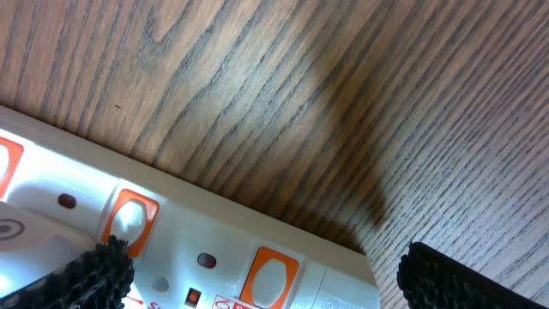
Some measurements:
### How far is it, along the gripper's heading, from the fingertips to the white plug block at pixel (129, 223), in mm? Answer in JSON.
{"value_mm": 8}

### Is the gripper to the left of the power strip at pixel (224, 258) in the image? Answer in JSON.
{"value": false}

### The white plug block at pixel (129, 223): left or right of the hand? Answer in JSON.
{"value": "left"}

